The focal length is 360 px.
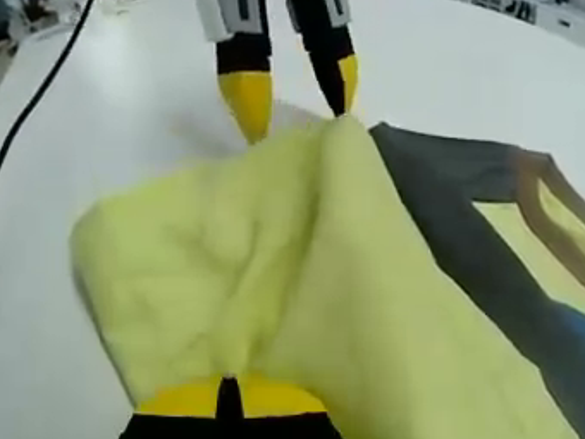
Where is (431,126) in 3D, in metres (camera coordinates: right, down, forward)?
(0.108, -0.070, 0.260)

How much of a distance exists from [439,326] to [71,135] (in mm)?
314

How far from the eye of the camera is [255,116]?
0.195 meters

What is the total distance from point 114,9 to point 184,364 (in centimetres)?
118.5

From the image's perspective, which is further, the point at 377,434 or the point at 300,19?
the point at 300,19

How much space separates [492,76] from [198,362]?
416 millimetres

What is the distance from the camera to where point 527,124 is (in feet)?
0.887

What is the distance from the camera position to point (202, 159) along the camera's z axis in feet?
0.755

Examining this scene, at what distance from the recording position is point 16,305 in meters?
0.140

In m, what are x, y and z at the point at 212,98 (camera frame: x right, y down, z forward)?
(-0.069, -0.107, 0.305)

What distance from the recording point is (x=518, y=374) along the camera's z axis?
108 mm

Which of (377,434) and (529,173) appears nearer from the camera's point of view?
(377,434)

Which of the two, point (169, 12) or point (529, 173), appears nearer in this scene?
point (529, 173)

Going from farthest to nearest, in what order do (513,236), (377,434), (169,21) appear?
(169,21) → (513,236) → (377,434)

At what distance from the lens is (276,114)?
10.79 inches

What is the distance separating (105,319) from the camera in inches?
4.97

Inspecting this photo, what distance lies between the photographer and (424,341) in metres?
0.102

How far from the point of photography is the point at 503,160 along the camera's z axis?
8.17 inches

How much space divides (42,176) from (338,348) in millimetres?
247

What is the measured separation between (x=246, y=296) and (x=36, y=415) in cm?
9.9

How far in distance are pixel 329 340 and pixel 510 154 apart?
18.7cm

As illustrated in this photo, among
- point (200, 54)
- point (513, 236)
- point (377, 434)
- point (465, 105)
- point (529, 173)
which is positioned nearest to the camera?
point (377, 434)

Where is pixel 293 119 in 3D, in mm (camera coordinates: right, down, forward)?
(2, -75, 267)
